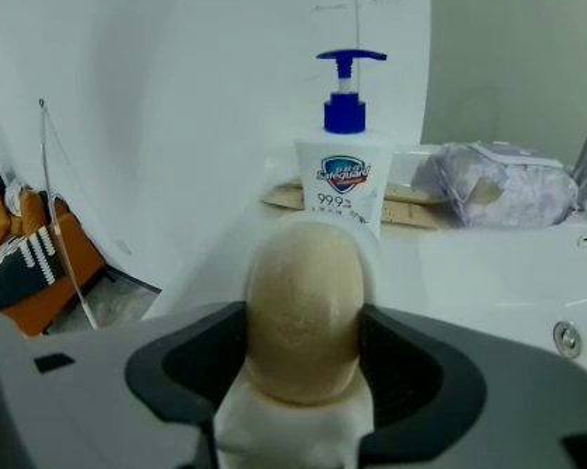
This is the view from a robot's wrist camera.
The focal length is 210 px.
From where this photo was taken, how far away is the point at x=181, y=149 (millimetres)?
400 mm

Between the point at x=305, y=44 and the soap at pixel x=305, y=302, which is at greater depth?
the point at x=305, y=44

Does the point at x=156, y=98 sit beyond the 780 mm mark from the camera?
no

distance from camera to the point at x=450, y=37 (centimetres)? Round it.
25 cm

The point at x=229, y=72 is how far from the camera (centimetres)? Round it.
27 cm

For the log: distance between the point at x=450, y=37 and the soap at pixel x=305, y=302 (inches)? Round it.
21 in

